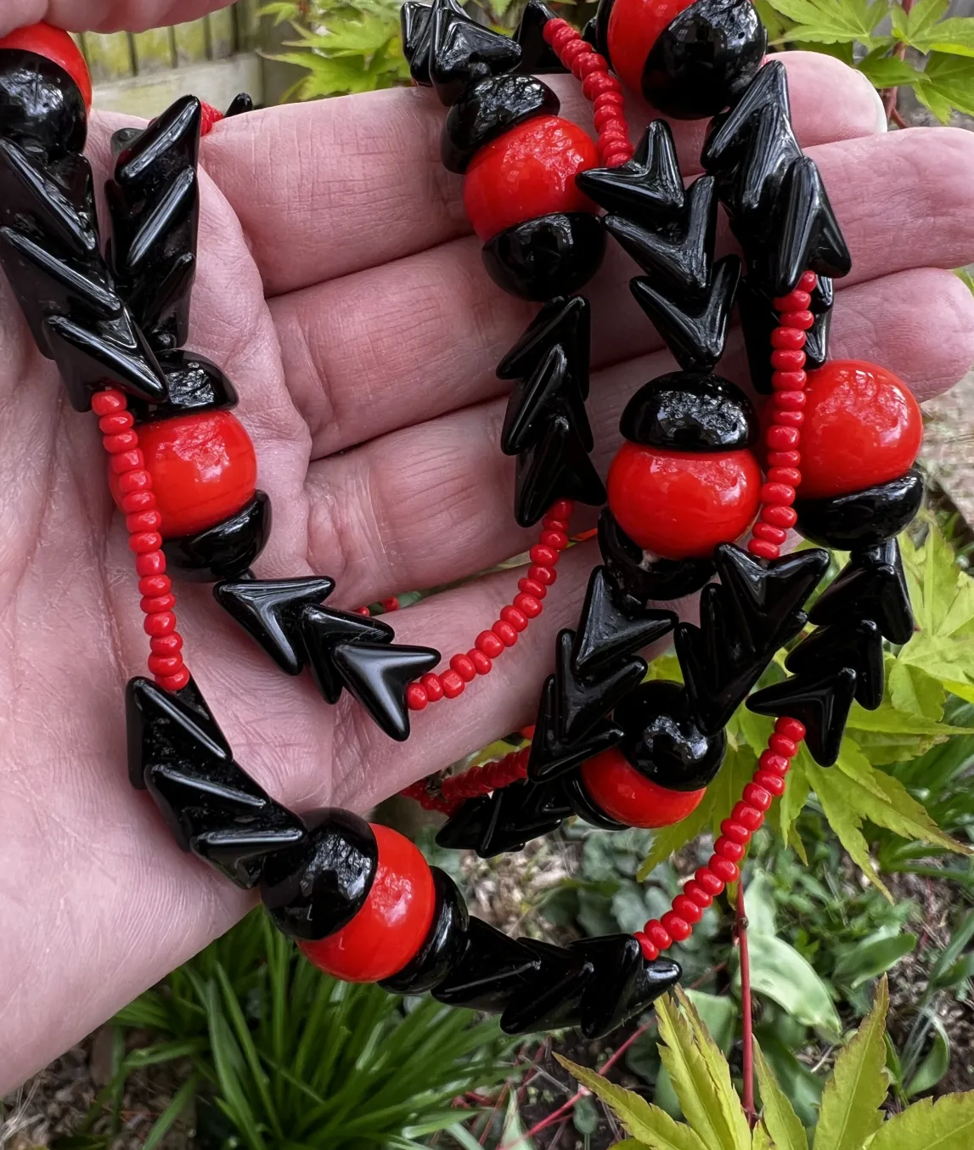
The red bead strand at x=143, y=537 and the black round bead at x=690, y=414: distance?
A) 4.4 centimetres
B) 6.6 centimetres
B) 6.6 centimetres
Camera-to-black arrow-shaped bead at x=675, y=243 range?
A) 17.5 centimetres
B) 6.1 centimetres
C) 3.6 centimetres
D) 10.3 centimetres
A) 17.5 centimetres
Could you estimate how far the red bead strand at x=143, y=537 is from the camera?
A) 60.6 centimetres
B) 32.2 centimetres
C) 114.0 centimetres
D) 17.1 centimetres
D) 17.1 centimetres
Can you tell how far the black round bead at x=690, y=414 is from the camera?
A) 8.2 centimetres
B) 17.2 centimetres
B) 17.2 centimetres
